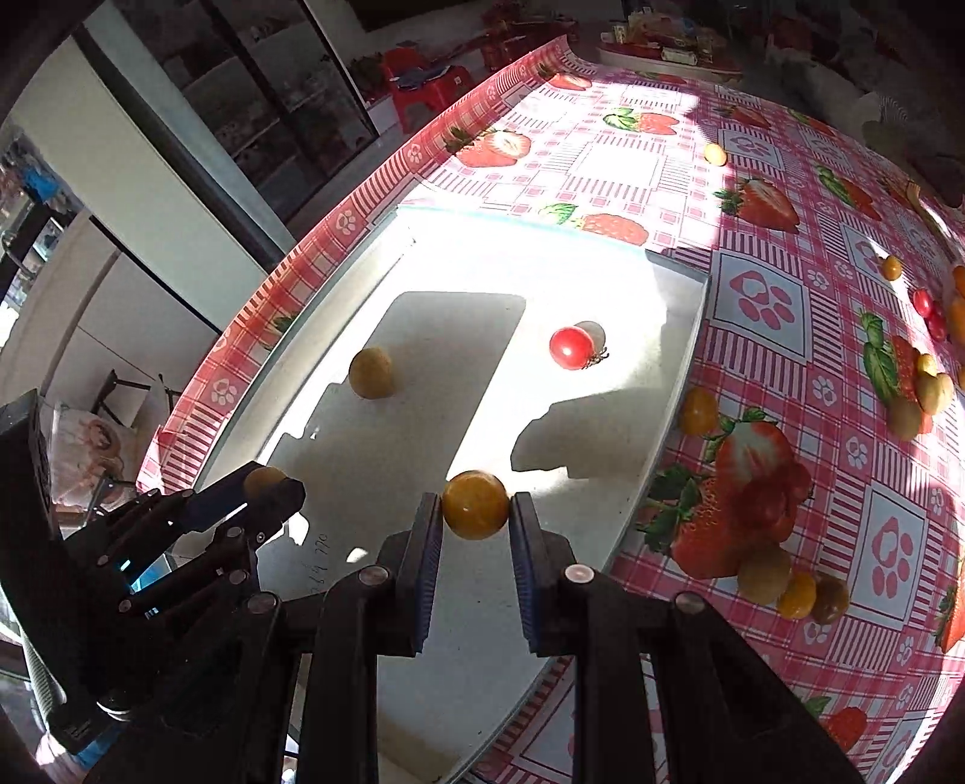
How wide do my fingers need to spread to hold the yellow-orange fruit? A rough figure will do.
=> 2 centimetres.
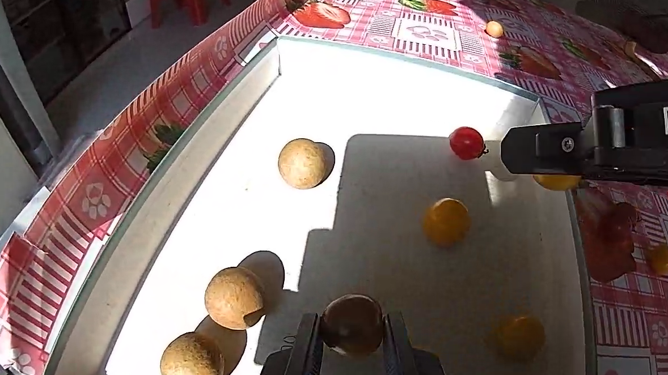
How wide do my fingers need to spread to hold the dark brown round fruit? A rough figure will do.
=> 2 centimetres.
